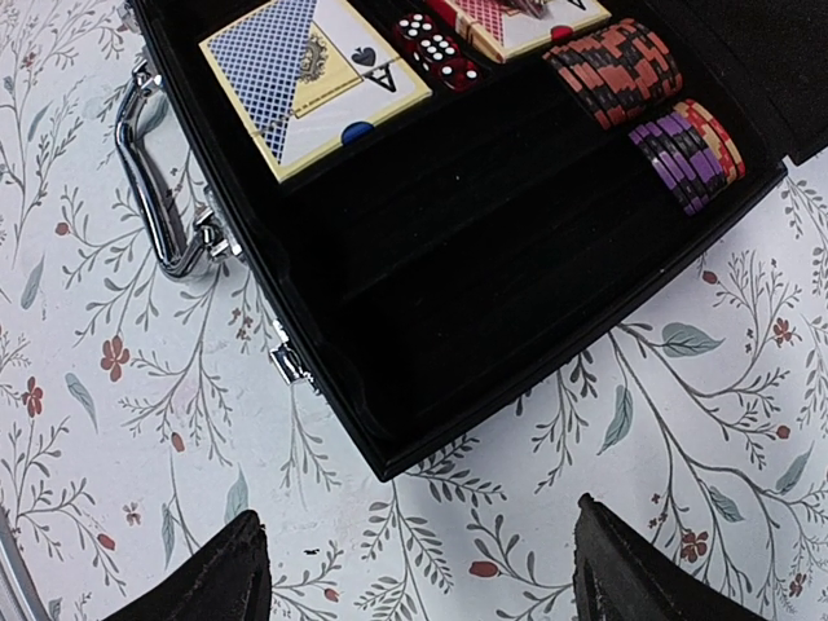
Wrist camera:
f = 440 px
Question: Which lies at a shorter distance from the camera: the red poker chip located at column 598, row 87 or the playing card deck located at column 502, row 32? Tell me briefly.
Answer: Looks like the red poker chip.

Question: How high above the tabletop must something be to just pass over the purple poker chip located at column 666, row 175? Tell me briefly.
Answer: Its top is 0.041 meters up.

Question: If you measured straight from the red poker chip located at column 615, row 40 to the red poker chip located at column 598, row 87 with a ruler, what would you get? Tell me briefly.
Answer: Roughly 0.028 meters in a straight line.

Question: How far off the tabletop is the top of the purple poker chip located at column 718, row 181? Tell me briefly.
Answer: Its top is 0.042 meters up.

